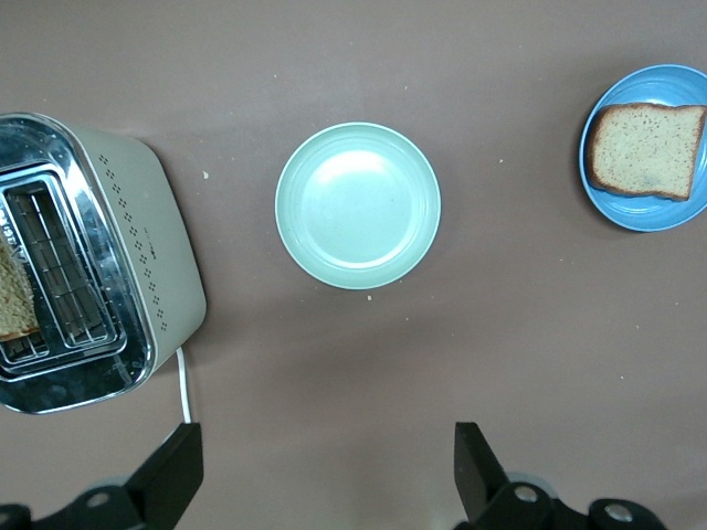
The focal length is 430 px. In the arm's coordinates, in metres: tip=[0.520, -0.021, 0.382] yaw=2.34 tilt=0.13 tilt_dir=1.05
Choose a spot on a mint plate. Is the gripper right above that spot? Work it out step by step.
Mint plate: at (358, 205)
Where the gripper would land: (337, 256)
Offset right in the picture ~ 0.028 m
Offset up in the picture ~ 0.062 m
Picture right, in the arm's axes = (cos(yaw), sin(yaw)) = (cos(2.34), sin(2.34)) = (-0.696, 0.718)
Picture up, in the arm's axes = (-sin(yaw), cos(yaw)) = (-0.718, -0.696)
Move = offset right * picture right + offset up * picture up = 0.028 * (-0.696, 0.718) + 0.062 * (-0.718, -0.696) = (-0.064, -0.023) m
Goal = tip + move = (0.520, -0.021) + (-0.064, -0.023) = (0.456, -0.044) m
Distance to move = sqrt((-0.064)**2 + (-0.023)**2) = 0.068 m
Lined up (within 0.02 m)? 0.068 >= 0.02, so no
